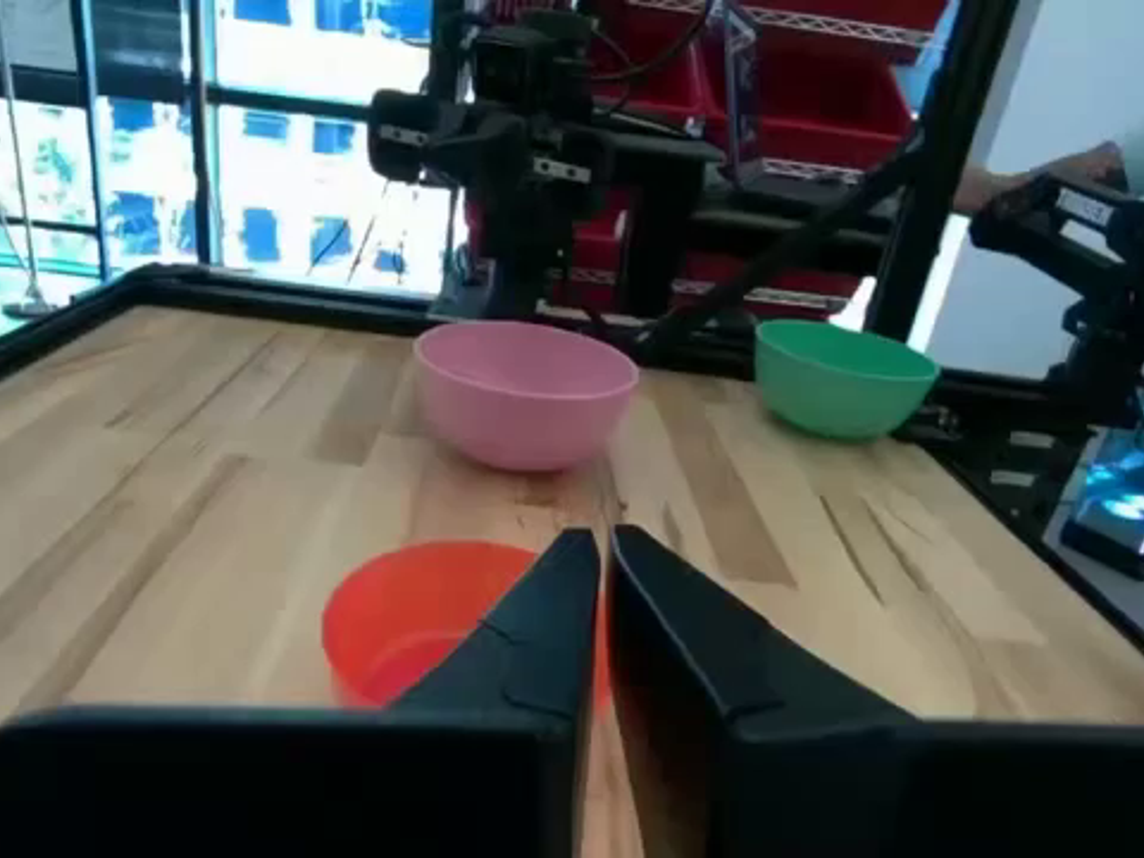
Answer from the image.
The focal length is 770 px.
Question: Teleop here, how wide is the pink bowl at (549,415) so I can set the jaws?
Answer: 13.4 centimetres.

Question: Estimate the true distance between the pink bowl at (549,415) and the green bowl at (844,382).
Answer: 28.5 centimetres.

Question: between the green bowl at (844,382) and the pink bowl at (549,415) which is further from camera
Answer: The green bowl.

